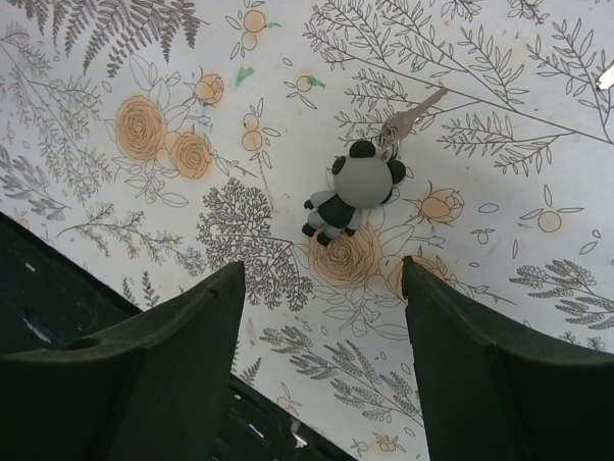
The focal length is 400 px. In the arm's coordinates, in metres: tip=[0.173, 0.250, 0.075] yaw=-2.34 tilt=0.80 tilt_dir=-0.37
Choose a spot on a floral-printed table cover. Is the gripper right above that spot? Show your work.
Floral-printed table cover: at (180, 106)
Where the gripper would land: (368, 242)
Gap right in the image ≈ -0.113 m
Gap up in the image ≈ 0.072 m
Image right, in the arm's axes = (cos(yaw), sin(yaw)) = (cos(-2.34), sin(-2.34)) = (-0.696, -0.718)
Image up, in the arm's axes = (-sin(yaw), cos(yaw)) = (0.718, -0.696)
Move = gap right * image right + gap up * image up = -0.113 * (-0.696, -0.718) + 0.072 * (0.718, -0.696) = (0.130, 0.031) m
Target = tip + move = (0.173, 0.250) + (0.130, 0.031) = (0.303, 0.281) m
Length of the move = sqrt(0.130^2 + 0.031^2) = 0.134 m
Lined up (within 0.02 m)? 0.134 >= 0.02, so no
